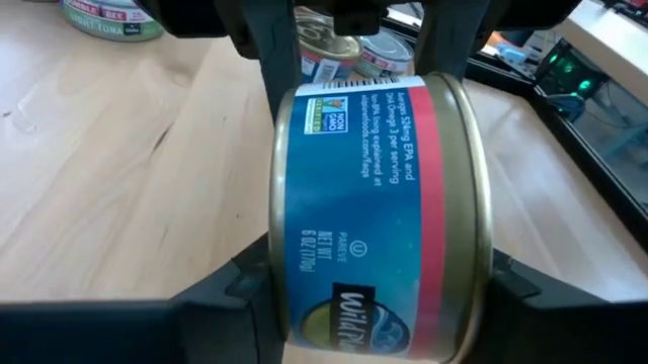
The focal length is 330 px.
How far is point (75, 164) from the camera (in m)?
0.201
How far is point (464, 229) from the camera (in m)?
0.071
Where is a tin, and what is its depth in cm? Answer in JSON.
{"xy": [111, 19], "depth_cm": 28.2}
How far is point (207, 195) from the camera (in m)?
0.217
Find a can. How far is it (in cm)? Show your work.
Location: (381, 252)
Opposite edges: (270, 222), (490, 216)
Apparent span = sqrt((490 - 270)^2 + (222 - 216)^2) = 220 px
Physical span: about 4.9 cm
Distance from the camera = focal length * physical span / apparent span = 330 * 4.9 / 220 = 7.4 cm
